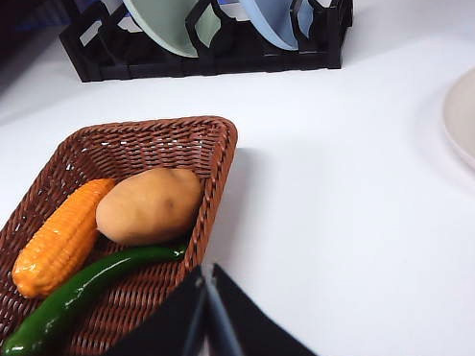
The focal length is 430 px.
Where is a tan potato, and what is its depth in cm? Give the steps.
Location: (152, 207)
Endpoints: (97, 206), (198, 206)
Apparent size = 198 - 97 = 101 px
Actual size ≈ 8.3 cm
Distance from the camera = focal length × actual size / apparent size = 430 × 8.3 / 101 = 35.3 cm
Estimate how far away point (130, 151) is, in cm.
46.0
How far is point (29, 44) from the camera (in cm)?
87.7
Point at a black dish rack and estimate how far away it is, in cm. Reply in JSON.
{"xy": [119, 54], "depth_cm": 67.1}
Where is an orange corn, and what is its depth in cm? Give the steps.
Location: (59, 247)
Endpoints: (20, 293), (114, 185)
Apparent size = √((114 - 20)² + (293 - 185)²) = 143 px
Actual size ≈ 12.9 cm
Distance from the camera = focal length × actual size / apparent size = 430 × 12.9 / 143 = 38.8 cm
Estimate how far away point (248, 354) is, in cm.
8.0
